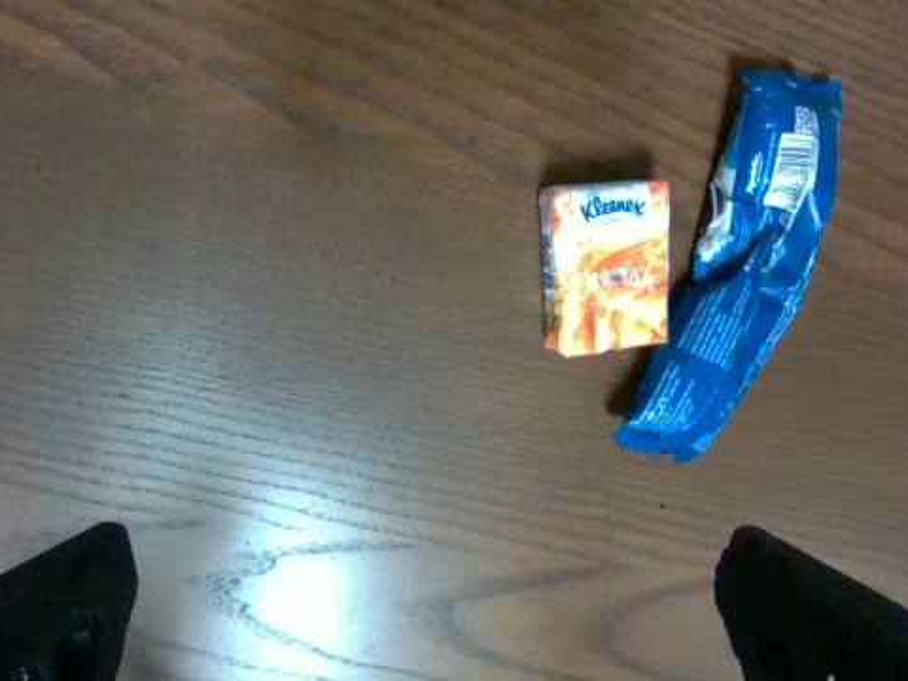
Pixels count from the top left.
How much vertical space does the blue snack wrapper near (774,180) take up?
3.7 cm
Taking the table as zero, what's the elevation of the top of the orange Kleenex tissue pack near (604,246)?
3.2 cm
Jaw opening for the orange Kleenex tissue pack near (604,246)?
5.5 cm
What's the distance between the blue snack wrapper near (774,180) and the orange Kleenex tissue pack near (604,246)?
8.4 cm
